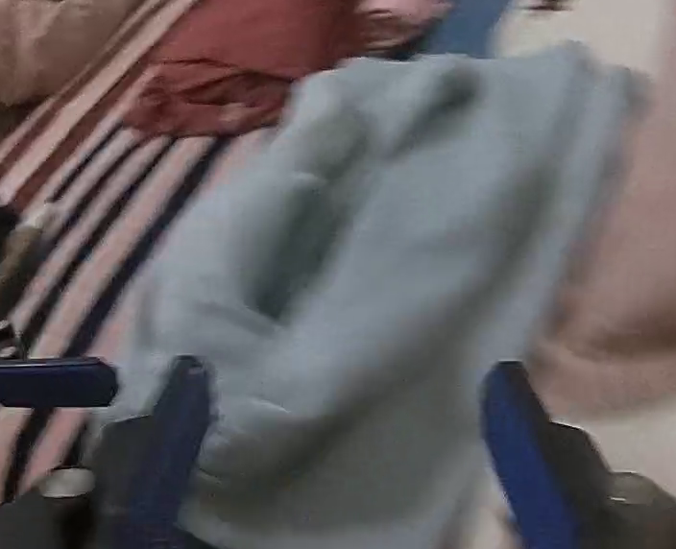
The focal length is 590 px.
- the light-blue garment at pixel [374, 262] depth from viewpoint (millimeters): 238
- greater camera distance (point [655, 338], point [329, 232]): point [329, 232]
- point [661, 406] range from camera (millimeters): 175
